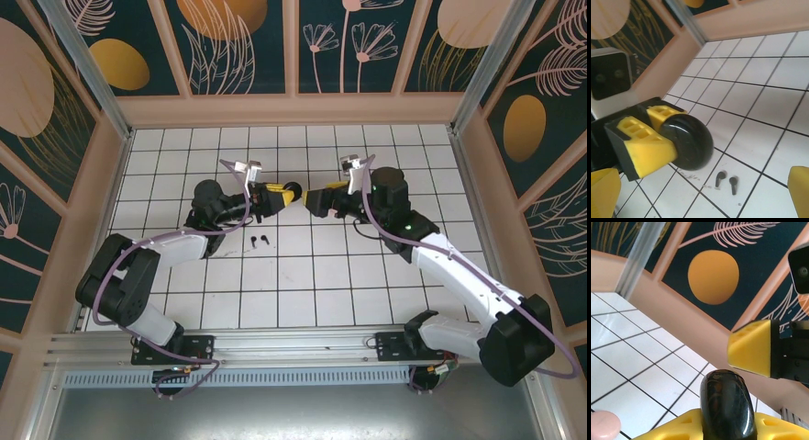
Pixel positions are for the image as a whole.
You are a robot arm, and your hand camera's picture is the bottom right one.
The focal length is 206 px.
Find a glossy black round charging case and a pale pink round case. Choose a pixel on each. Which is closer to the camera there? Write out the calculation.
Glossy black round charging case: at (725, 398), depth: about 7.5 cm
Pale pink round case: at (599, 426), depth: about 28.4 cm
Comparison: 7.5 < 28.4
Answer: glossy black round charging case
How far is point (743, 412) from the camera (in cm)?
7.3
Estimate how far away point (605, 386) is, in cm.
36.6
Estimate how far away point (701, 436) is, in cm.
6.9
